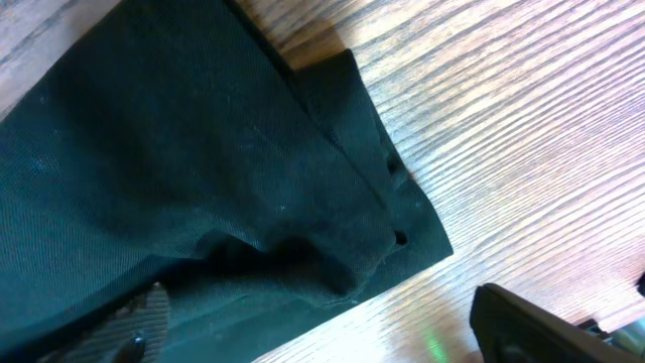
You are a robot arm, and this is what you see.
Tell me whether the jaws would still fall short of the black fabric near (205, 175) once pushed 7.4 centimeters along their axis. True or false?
false
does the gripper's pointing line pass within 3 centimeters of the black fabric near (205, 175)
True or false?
false
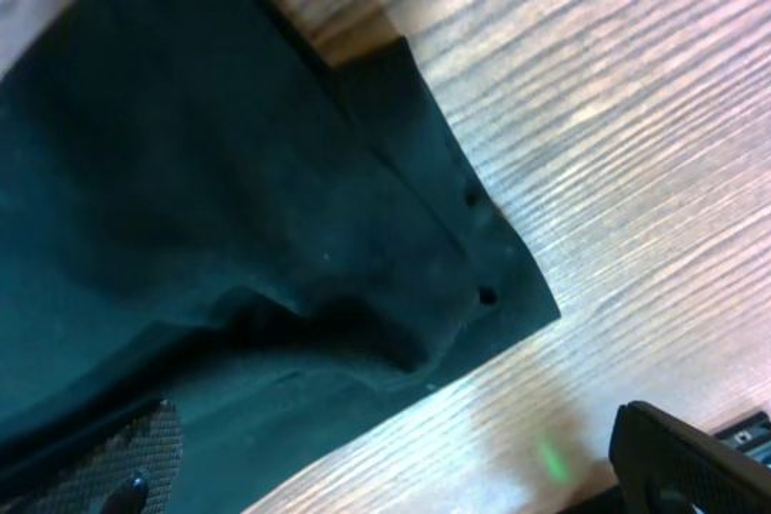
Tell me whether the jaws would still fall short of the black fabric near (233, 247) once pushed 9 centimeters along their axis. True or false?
false
